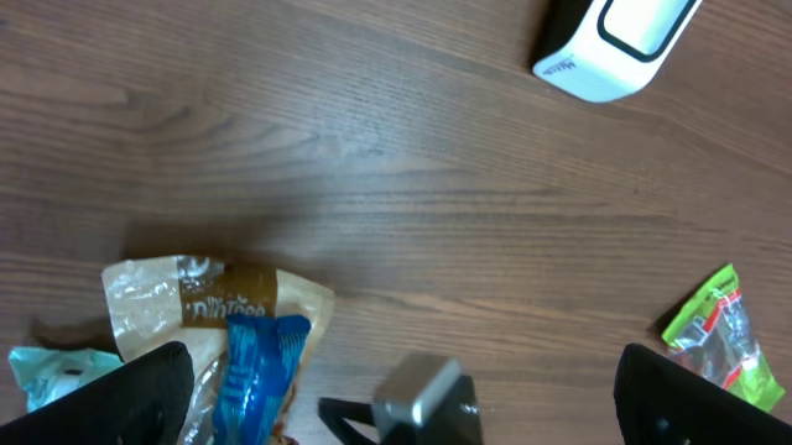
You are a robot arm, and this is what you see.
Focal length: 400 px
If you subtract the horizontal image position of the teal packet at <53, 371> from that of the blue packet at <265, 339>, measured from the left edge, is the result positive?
yes

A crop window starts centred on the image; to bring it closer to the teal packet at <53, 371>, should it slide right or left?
left

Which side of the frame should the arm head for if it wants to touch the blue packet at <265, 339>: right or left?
left

